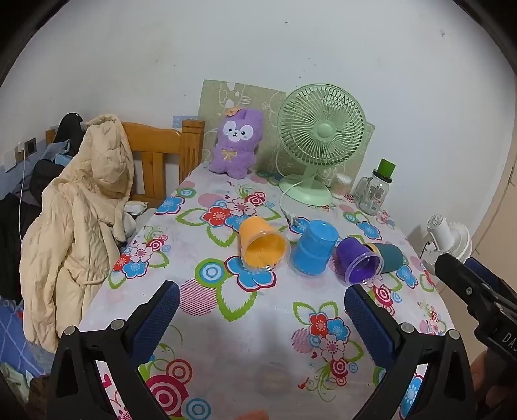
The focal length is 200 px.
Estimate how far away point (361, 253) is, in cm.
29.6
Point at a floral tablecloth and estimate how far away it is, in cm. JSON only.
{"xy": [258, 339], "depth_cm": 22.0}
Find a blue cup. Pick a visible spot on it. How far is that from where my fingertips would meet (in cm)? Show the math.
Where the fingertips would meet: pixel (260, 277), depth ~ 13.1 cm
Blue cup: pixel (312, 249), depth ~ 29.7 cm
Ahead = object depth - fingertip depth = 29.7 - 13.1 = 16.6 cm
Right of the fingertips ~ 8.1 cm
Down from the fingertips ~ 0.2 cm
Total distance = sqrt(ahead**2 + right**2 + down**2) = sqrt(16.6**2 + 8.1**2 + 0.2**2) = 18.5 cm
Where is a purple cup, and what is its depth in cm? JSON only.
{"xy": [357, 260], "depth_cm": 29.1}
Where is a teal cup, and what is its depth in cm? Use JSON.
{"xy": [391, 258], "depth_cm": 33.7}
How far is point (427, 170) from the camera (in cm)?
60.6
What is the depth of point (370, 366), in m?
0.20
